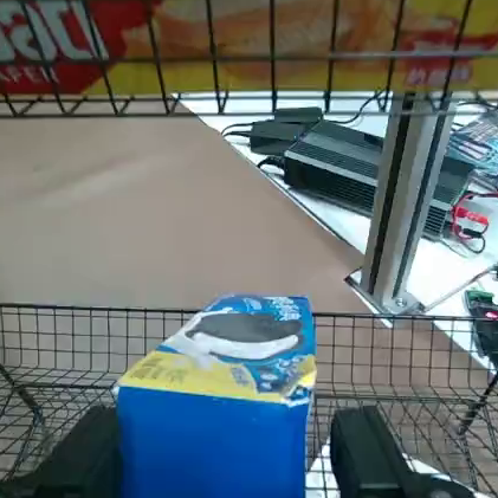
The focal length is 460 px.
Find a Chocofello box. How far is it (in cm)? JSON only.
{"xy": [214, 403], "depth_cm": 11.9}
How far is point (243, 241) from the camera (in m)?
0.61
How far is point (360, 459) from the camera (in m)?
0.11
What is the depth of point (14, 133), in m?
0.83
